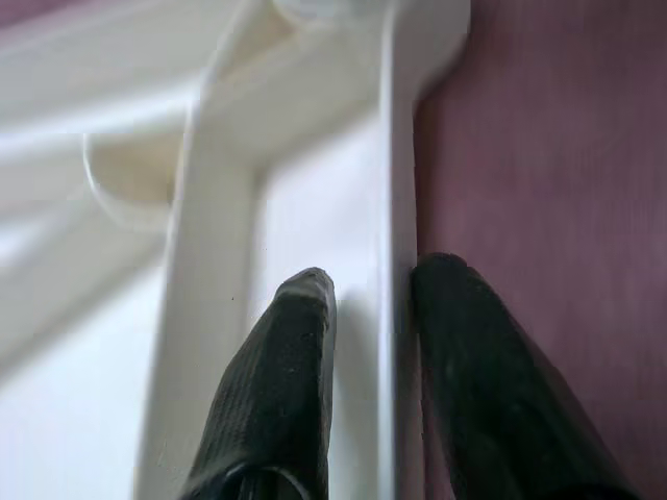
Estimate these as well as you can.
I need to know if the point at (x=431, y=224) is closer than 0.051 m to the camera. no
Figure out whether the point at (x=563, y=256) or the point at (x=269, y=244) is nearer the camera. the point at (x=563, y=256)
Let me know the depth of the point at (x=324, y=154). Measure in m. 0.139 m
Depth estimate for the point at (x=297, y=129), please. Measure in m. 0.140 m
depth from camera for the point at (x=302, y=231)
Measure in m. 0.136 m
